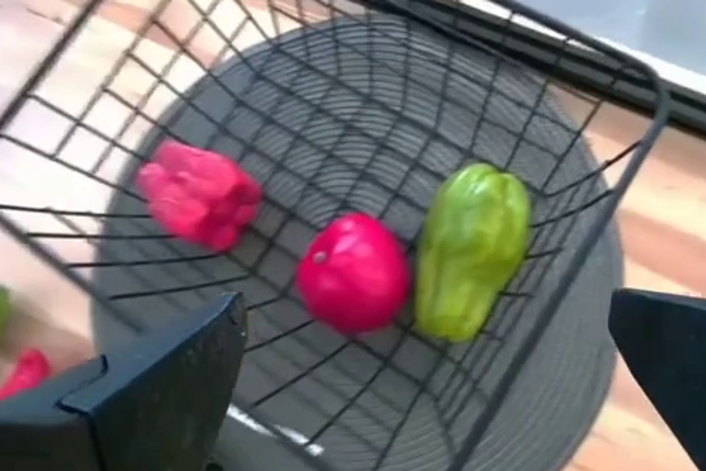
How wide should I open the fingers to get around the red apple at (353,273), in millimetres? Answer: 65
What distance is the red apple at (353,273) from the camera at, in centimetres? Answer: 27.4
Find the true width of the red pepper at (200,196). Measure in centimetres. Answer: 7.8
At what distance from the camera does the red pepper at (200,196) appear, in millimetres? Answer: 303
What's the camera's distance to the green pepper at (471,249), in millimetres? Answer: 268
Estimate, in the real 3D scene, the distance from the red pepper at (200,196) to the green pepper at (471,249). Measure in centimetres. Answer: 16.9
